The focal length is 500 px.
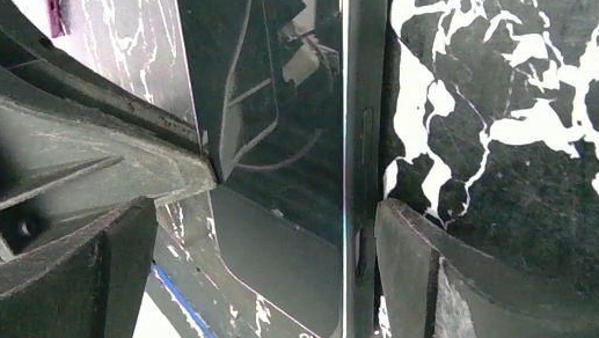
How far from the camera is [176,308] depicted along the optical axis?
39.4 centimetres

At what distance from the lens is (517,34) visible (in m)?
0.101

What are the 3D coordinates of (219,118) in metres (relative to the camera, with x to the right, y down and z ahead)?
(-0.029, -0.018, 0.180)

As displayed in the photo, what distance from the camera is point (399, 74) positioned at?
129 millimetres

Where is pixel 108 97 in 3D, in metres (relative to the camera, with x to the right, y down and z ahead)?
(-0.073, -0.027, 0.189)

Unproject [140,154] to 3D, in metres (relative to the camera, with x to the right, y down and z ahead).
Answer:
(-0.057, -0.005, 0.179)

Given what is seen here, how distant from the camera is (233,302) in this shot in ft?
0.963

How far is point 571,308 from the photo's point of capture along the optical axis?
67 millimetres

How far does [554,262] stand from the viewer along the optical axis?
0.116 metres

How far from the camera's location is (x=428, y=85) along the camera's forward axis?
0.123 m

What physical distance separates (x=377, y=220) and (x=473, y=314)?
0.233 ft

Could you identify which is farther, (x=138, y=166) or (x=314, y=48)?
(x=138, y=166)

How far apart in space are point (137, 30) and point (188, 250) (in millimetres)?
141

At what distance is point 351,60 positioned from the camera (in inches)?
4.85

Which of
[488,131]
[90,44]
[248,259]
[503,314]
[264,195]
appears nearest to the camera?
[503,314]

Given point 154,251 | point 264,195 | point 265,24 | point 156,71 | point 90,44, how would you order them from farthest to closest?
point 154,251
point 90,44
point 156,71
point 264,195
point 265,24

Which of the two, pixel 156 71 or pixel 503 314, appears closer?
pixel 503 314

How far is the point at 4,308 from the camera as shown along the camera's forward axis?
0.070 metres

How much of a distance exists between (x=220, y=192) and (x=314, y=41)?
9.3 cm

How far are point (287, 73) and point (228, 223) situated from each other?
8.8 cm

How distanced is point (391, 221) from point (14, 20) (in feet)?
0.520

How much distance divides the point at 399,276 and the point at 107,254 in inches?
2.65

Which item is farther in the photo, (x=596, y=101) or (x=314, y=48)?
(x=314, y=48)
